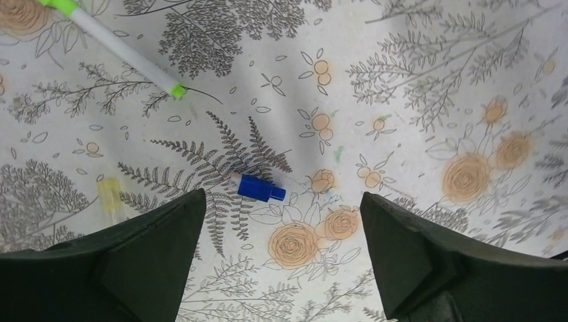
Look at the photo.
Prompt: After spinning the image a half circle, would the bright green cap seen at <176, 93> lie left or right of centre?
1: right 2: left
Response: 1

Prompt: If one sentence says the bright green cap seen at <176, 93> is not left of centre and another says the bright green cap seen at <176, 93> is not right of centre, which sentence is wrong, the second or the first?
1: the first 2: the second
Response: 1

